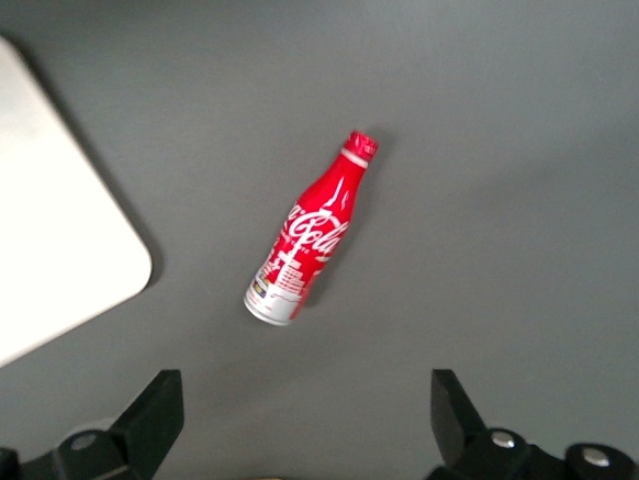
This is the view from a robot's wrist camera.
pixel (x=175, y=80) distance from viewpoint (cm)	38
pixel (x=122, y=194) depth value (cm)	40
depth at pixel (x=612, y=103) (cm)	38
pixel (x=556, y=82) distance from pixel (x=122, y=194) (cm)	42
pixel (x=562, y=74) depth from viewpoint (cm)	37
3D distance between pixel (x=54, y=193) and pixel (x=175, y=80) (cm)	16
